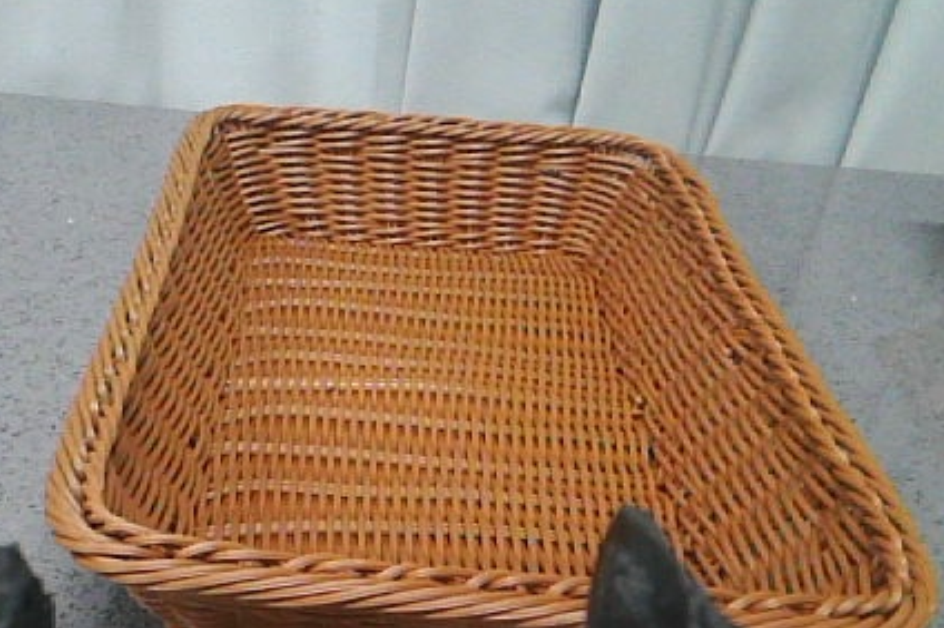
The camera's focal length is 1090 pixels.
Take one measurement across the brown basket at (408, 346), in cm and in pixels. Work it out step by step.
True size: about 24.1 cm
Edge pixels: (86, 380), (840, 411)
Size in the image = sqrt((840 - 86)^2 + (411 - 380)^2) = 755 px
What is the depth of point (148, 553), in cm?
27.1
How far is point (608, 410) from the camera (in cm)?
44.6
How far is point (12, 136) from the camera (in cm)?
65.6
